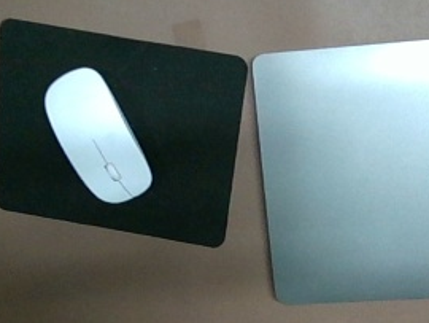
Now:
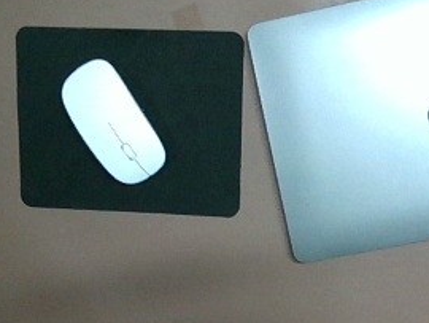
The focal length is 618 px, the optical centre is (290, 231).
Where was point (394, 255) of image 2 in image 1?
[378, 307]
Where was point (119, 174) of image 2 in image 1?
[100, 191]
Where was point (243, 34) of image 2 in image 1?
[248, 60]
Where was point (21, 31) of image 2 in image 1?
[5, 23]
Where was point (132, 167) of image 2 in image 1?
[115, 187]
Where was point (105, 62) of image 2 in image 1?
[95, 72]
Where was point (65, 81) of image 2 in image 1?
[50, 86]
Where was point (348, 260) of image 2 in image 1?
[330, 306]
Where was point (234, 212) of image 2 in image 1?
[218, 243]
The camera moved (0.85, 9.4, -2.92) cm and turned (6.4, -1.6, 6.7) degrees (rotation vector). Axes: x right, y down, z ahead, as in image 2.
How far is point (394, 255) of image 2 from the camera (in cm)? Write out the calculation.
In image 1: (378, 307)
Lens distortion: small
With the camera's turn undone = (378, 307) rotated by (-6.4, 1.6, -6.7) degrees = (410, 367)
Shift in y = 367 - 255 = 112 px
Pixels from centre = 367 - 231 = 136 px
Depth = (focal length * move down - pixels from centre * move ahead) / shift = (618 * 9.4 - 136 * (-2.92)) / 112 = (5809.2 - (-397.12)) / 112 = 6206.32 / 112 = 55.4 cm
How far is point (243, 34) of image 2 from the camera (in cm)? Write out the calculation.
In image 1: (248, 60)
Lens distortion: small
With the camera's turn undone = (248, 60) rotated by (-6.4, 1.6, -6.7) degrees = (251, 137)
Shift in y = 137 - 34 = 103 px
Pixels from centre = 137 - 231 = -94 px
Depth = (focal length * move down - pixels from centre * move ahead) / shift = (618 * 9.4 - (-94) * (-2.92)) / 103 = (5809.2 - 274.48) / 103 = 5534.72 / 103 = 53.7 cm
